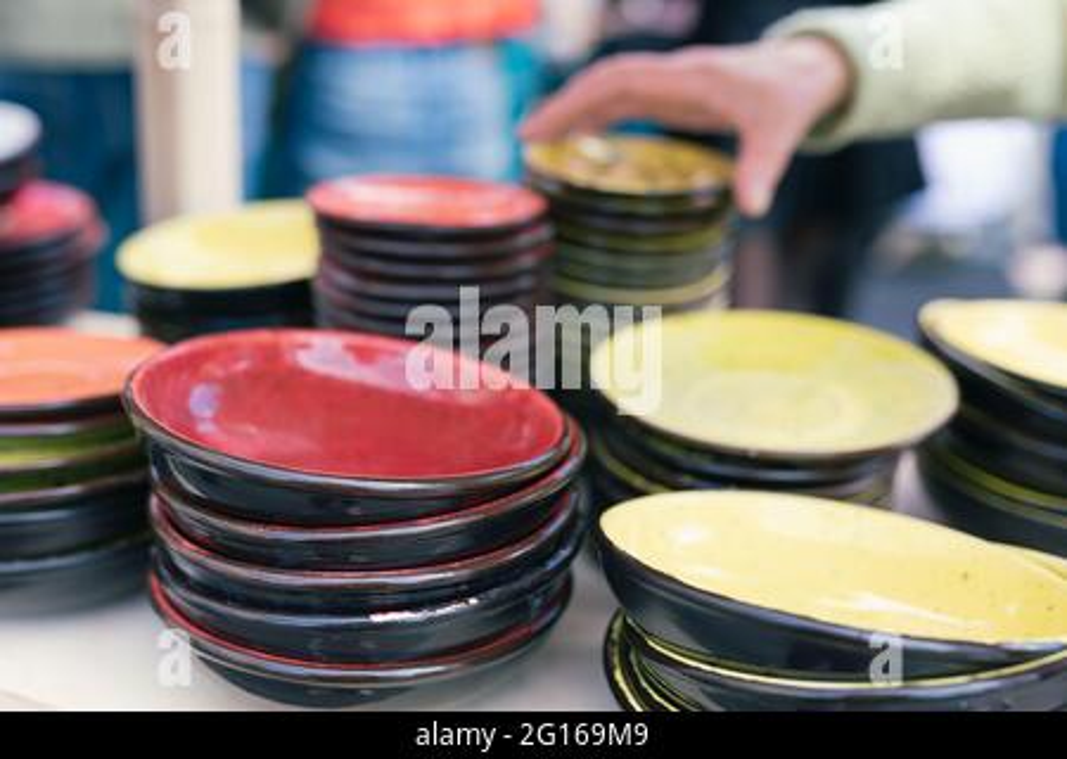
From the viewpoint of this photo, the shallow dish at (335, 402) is 635mm away.
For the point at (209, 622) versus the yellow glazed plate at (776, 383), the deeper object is the yellow glazed plate at (776, 383).
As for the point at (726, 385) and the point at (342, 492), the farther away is the point at (726, 385).
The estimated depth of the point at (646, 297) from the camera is 741mm.
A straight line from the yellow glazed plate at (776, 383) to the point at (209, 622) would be 239mm long.
